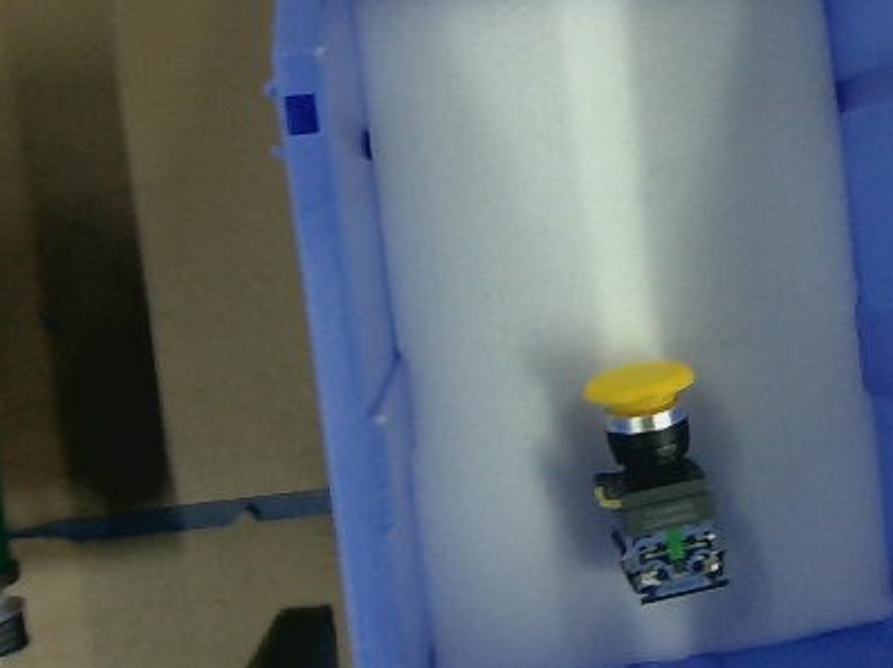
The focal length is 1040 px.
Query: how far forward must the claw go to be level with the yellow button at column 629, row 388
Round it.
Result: 20 centimeters from the fingertips.
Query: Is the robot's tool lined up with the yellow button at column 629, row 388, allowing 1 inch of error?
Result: Yes.
